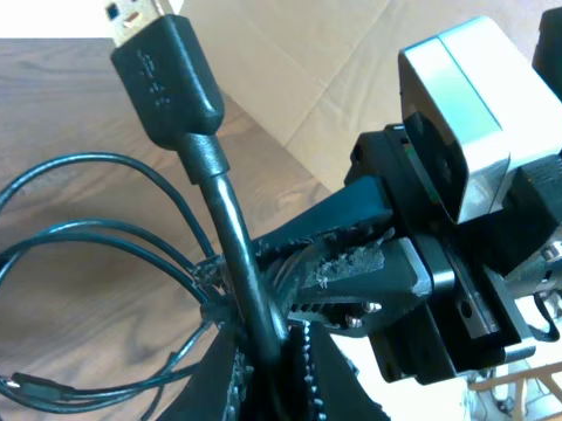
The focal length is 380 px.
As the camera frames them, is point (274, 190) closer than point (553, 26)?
No

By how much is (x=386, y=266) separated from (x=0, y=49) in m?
0.753

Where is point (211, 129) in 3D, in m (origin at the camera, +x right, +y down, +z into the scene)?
(-0.015, -0.018, 0.082)

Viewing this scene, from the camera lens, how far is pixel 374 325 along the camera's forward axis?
0.151 metres

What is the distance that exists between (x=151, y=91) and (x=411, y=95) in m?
0.073

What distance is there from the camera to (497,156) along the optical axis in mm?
85

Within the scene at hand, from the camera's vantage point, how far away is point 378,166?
0.490ft

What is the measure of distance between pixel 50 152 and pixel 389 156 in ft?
1.782

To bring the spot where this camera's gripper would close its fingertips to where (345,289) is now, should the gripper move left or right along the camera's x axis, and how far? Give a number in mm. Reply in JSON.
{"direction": "right", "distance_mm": 24}

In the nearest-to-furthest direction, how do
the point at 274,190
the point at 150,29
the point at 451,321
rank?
1. the point at 150,29
2. the point at 451,321
3. the point at 274,190

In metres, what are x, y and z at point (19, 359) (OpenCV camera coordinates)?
(-0.257, 0.146, 0.366)

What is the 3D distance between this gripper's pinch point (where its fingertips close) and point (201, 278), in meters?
0.056

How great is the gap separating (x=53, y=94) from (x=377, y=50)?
23.39 inches

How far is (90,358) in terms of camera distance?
0.399 m

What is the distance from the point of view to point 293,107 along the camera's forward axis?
0.868 meters

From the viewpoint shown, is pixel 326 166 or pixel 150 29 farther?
pixel 326 166

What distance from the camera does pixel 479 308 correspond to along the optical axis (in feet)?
0.420

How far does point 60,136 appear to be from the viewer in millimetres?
568

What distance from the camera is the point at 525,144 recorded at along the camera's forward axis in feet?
0.272

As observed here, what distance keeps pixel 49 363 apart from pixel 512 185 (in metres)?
0.436

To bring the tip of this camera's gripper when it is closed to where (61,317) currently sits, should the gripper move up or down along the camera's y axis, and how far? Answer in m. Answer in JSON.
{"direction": "down", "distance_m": 0.083}

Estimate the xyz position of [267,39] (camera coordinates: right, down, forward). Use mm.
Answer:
(-30, -380, 841)

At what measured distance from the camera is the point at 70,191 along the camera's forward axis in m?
0.517

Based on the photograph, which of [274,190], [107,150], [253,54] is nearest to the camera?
[107,150]

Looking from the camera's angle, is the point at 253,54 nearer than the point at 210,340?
No

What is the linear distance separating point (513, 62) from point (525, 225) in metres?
0.043

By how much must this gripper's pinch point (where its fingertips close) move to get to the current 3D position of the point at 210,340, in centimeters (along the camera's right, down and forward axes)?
(-8.9, 13.4, 39.1)
